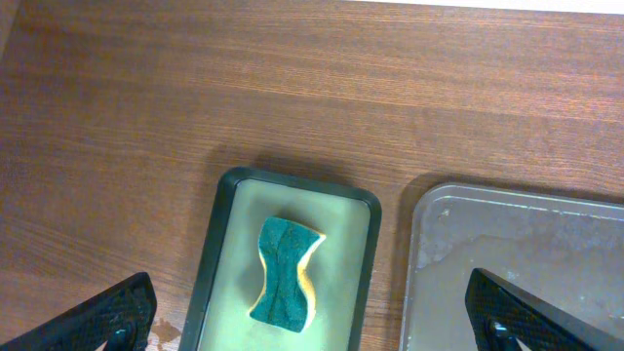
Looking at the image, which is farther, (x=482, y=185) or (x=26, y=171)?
(x=26, y=171)

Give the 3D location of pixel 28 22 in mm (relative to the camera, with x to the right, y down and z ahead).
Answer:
(-444, -239, 490)

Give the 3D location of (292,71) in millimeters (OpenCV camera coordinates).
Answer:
(-28, -143, 432)

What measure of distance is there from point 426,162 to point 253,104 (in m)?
0.24

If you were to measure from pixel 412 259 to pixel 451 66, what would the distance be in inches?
9.97

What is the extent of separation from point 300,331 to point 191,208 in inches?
8.02

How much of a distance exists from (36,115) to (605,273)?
76.3cm

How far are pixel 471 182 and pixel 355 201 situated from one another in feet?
0.47

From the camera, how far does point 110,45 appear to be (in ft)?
1.54

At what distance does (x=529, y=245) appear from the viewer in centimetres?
36.1

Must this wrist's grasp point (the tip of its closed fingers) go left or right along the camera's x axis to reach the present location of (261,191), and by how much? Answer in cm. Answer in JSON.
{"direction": "left", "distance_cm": 6.4}

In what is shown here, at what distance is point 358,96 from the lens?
1.366ft

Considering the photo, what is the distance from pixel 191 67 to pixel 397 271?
0.39m

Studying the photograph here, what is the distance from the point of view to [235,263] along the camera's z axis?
0.39 metres

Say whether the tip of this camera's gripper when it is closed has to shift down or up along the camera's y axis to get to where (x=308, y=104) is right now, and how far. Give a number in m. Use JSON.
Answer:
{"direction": "up", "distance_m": 0.128}

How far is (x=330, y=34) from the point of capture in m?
0.44

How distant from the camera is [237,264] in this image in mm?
387

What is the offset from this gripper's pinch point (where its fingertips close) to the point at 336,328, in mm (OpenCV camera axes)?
(28, 141, 268)

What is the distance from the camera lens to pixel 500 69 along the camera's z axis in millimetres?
405

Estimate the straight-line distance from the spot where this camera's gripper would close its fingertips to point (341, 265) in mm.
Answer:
291

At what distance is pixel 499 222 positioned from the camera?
0.37 meters

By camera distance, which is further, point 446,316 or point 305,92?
point 305,92

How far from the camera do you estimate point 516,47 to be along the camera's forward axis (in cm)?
40.9

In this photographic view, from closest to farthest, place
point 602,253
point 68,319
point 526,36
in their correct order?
1. point 68,319
2. point 602,253
3. point 526,36

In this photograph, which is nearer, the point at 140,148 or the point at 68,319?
the point at 68,319

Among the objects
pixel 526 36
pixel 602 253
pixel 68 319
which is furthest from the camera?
pixel 526 36

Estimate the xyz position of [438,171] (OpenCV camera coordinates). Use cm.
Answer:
(15.3, -0.6, 38.8)
